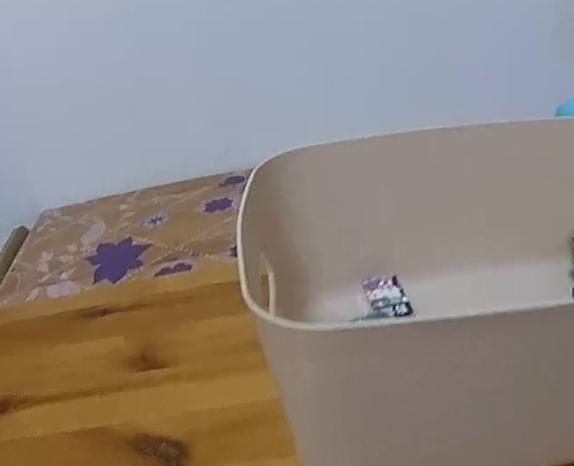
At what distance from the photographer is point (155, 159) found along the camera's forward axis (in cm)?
71.6

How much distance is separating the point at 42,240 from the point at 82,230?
0.044 meters

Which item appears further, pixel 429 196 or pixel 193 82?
pixel 193 82

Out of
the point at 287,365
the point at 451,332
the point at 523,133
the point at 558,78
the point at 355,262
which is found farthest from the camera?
the point at 558,78

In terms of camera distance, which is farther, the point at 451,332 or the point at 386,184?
the point at 386,184

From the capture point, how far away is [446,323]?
23.2cm

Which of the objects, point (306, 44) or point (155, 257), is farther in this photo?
point (306, 44)

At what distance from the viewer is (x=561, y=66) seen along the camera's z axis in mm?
685

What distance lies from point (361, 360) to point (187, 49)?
1.645 feet

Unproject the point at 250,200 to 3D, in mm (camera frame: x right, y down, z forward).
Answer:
(-20, -18, 369)

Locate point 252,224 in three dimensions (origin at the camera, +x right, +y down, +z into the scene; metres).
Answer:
(-0.019, -0.005, 0.361)

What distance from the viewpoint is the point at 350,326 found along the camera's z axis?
0.237 metres

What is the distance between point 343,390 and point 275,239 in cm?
16.8

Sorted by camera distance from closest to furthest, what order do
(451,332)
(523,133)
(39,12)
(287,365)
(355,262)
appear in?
(451,332) < (287,365) < (523,133) < (355,262) < (39,12)

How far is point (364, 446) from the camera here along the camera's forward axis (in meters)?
0.273

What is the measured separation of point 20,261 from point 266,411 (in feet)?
1.183

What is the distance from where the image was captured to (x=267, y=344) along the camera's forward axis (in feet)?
0.867

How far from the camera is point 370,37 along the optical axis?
0.668 m

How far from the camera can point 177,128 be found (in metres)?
0.702

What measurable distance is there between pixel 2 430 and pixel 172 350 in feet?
0.439

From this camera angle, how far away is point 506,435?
10.56 inches

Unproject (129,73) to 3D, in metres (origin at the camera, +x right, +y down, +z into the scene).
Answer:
(-0.169, -0.169, 0.671)

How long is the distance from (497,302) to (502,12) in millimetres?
376
